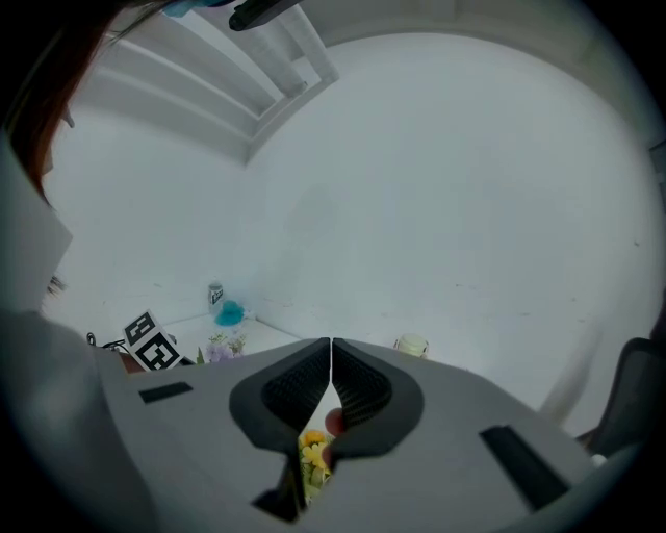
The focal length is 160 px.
How far from the camera would you say the spot at <384, 125> is?
Approx. 45.8 cm

How far from the camera would you say the spot at <263, 211> is?
Approx. 67.8 cm

How far from the camera would you say the spot at <206, 147> is?
Approx. 52.9 cm

How far from the camera would you say the spot at <416, 332> is?
Approx. 44.6 cm

How far from the camera would you say the spot at <454, 216> is?
Approx. 39.4 cm

How far from the camera would you say the spot at <426, 232> is?
Approx. 43.0 cm

So how far away from us is the spot at <421, 339> in this picture?
Approx. 34.1 cm

How distant is the spot at <384, 125> from the spot at <421, 339>?
Approx. 71.0 cm

